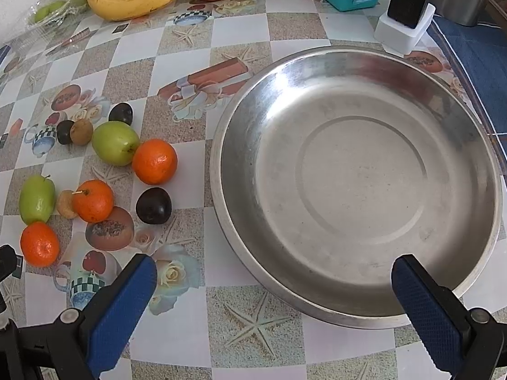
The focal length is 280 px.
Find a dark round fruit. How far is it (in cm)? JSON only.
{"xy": [153, 208], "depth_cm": 19.2}
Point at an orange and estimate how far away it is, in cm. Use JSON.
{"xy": [156, 158], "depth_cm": 19.8}
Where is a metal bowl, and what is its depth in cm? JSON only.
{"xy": [347, 160], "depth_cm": 22.4}
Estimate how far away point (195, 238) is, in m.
0.201
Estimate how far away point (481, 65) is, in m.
0.277
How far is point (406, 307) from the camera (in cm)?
8.8
